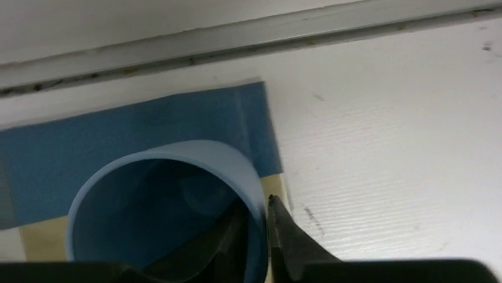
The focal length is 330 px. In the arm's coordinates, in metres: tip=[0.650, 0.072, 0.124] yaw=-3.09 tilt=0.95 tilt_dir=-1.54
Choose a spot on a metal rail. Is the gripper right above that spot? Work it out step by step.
Metal rail: pixel (335, 27)
Spot straight below the gripper: (258, 197)
Offset right in the image ≈ 0.056 m
Offset up in the image ≈ 0.122 m
Image right, in the arm's axes = (cos(yaw), sin(yaw)) = (cos(-3.09), sin(-3.09)) = (-0.999, -0.052)
Image up, in the arm's axes = (-sin(yaw), cos(yaw)) = (0.052, -0.999)
Move = offset right × image right + offset up × image up = 0.056 × (-0.999, -0.052) + 0.122 × (0.052, -0.999) = (-0.050, -0.125) m
Goal = tip + move = (0.650, 0.072) + (-0.050, -0.125) = (0.600, -0.053) m
Distance to move = √((-0.050)² + (-0.125)²) = 0.135 m
Lined up (within 0.02 m)? 0.135 ≥ 0.02, so no
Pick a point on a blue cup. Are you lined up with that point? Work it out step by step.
Blue cup: pixel (152, 209)
Spot straight below the gripper: (258, 197)
Offset right in the image ≈ -0.056 m
Offset up in the image ≈ -0.004 m
Image right, in the arm's axes = (cos(yaw), sin(yaw)) = (cos(-3.09), sin(-3.09)) = (-0.999, -0.052)
Image up, in the arm's axes = (-sin(yaw), cos(yaw)) = (0.052, -0.999)
Move = offset right × image right + offset up × image up = -0.056 × (-0.999, -0.052) + (-0.004) × (0.052, -0.999) = (0.056, 0.007) m
Goal = tip + move = (0.650, 0.072) + (0.056, 0.007) = (0.706, 0.079) m
Distance to move = √(0.056² + 0.007²) = 0.056 m
Lined up (within 0.02 m)? 0.056 ≥ 0.02, so no
